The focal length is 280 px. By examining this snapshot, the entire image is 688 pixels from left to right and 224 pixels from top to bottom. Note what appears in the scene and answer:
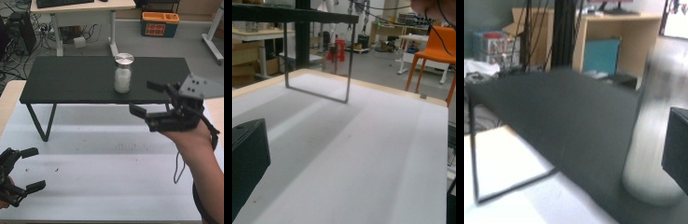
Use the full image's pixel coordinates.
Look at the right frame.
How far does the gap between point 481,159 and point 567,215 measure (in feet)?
0.731

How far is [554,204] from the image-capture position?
48.6cm

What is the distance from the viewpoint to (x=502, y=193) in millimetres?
484

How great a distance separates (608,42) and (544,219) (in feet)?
9.993

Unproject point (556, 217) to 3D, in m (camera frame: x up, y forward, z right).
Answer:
(-0.173, 0.459, -0.034)

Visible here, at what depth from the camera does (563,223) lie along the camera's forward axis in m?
0.450

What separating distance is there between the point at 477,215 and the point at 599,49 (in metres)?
2.990

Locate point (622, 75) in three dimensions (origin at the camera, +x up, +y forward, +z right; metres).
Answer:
(0.302, 2.373, 0.374)

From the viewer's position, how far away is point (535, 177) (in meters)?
0.540

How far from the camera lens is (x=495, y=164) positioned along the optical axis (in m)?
0.557

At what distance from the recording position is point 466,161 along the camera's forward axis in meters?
0.552

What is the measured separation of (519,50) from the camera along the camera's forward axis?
3.287 metres

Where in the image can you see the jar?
(650,146)

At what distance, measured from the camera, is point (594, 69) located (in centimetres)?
331.6
